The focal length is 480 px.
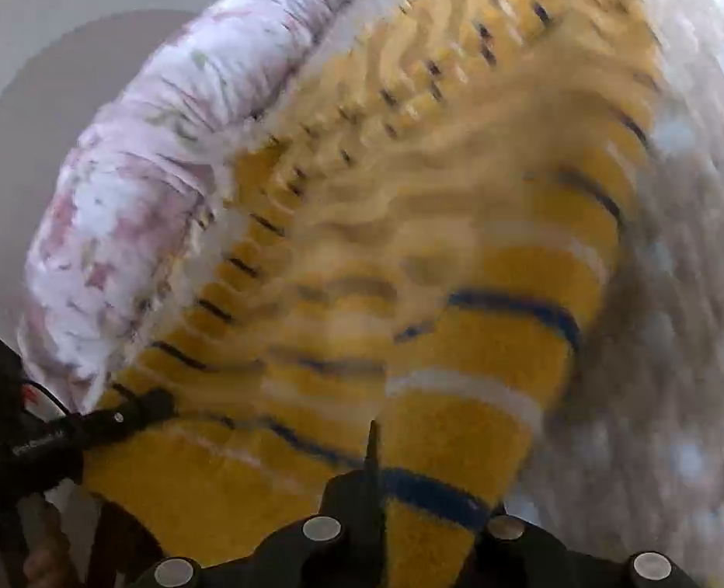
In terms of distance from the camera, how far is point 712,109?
0.109m

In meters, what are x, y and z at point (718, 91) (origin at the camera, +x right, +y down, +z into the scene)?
(0.110, -0.066, 0.109)

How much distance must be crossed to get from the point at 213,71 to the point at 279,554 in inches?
35.95

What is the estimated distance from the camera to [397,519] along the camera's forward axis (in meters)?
0.081

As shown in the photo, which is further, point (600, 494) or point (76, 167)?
point (76, 167)

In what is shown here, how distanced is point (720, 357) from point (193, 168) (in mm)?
886

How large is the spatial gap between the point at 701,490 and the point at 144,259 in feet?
2.834

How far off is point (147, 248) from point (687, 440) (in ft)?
2.816

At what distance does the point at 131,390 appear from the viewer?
284 millimetres

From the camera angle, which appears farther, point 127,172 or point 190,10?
point 190,10

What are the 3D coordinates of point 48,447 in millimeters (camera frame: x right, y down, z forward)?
(-201, 94, 244)

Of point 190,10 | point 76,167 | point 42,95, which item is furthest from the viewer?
point 190,10

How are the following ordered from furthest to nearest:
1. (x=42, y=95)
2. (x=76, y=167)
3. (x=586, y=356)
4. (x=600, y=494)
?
(x=42, y=95)
(x=76, y=167)
(x=586, y=356)
(x=600, y=494)

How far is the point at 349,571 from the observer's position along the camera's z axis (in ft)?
0.239

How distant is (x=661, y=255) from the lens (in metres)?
0.108

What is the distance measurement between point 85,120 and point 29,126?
22.5 centimetres

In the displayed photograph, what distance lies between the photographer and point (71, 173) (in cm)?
75.5

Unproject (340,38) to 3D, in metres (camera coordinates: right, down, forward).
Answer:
(-0.040, -0.405, 0.681)

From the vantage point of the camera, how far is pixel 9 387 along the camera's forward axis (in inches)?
10.40

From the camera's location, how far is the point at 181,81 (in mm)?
783

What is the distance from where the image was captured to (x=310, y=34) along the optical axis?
0.949 m

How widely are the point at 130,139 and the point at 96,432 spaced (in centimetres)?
66.6
